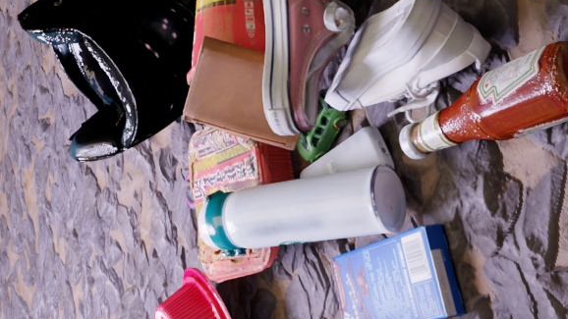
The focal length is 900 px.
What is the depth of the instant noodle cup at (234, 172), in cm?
107.7
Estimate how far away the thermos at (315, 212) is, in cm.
92.9
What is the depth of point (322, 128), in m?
0.979
